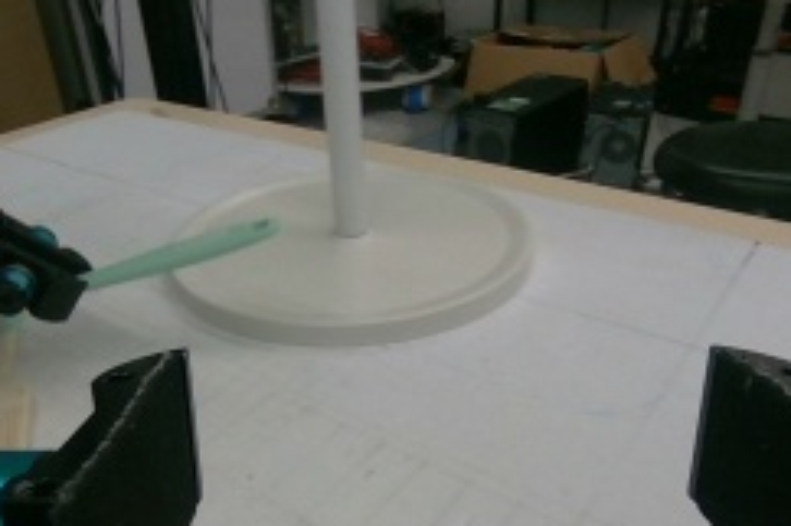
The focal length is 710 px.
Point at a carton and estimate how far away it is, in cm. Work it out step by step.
Location: (586, 53)
Edge pixels: (467, 63), (646, 53)
Span in the image = sqrt((646 - 467)**2 + (63 - 53)**2) = 179 px
True span ~ 65.7 cm
Distance = focal length * true span / span in the image = 710 * 65.7 / 179 = 260.6 cm
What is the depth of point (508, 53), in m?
2.536
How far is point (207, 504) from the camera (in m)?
0.254
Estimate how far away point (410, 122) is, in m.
2.832
